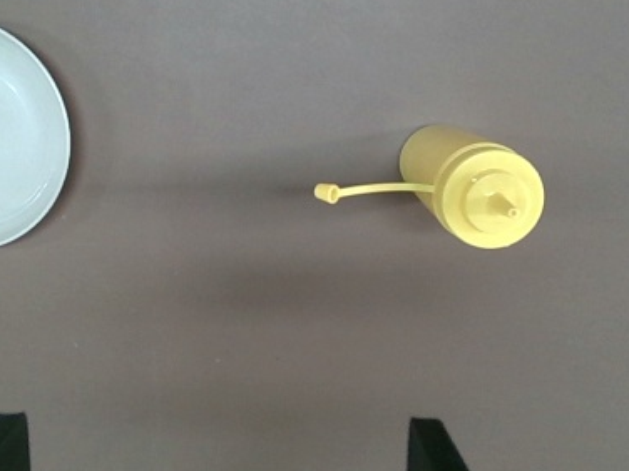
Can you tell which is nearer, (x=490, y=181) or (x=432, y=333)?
(x=490, y=181)

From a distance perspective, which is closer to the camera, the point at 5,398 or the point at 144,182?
the point at 144,182

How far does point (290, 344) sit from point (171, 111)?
9.19 inches

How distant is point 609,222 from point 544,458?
22.9cm

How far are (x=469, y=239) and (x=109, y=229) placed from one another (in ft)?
1.037

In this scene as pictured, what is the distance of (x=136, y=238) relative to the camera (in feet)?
1.847

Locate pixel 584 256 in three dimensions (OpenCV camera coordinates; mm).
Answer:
(233, 17, 581)

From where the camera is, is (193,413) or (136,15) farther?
(193,413)

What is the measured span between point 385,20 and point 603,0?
0.573 ft

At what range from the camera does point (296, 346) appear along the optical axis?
59.4 cm

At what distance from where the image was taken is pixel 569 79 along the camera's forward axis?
0.541m

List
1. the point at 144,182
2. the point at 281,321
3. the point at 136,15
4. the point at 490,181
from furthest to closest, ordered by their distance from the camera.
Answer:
the point at 281,321
the point at 144,182
the point at 136,15
the point at 490,181

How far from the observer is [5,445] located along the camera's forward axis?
0.134 m

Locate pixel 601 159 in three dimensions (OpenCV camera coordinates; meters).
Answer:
(0.240, -0.065, 0.559)

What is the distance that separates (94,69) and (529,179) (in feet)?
1.165

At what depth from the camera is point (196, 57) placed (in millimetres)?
526

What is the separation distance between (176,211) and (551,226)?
324mm

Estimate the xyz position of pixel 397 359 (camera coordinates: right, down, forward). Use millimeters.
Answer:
(73, 112, 600)

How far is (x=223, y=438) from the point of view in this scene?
616mm

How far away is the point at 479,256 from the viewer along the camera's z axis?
1.895ft

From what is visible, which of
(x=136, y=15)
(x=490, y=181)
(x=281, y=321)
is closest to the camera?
(x=490, y=181)

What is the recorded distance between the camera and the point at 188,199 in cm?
55.5

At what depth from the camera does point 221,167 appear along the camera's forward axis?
55.0cm
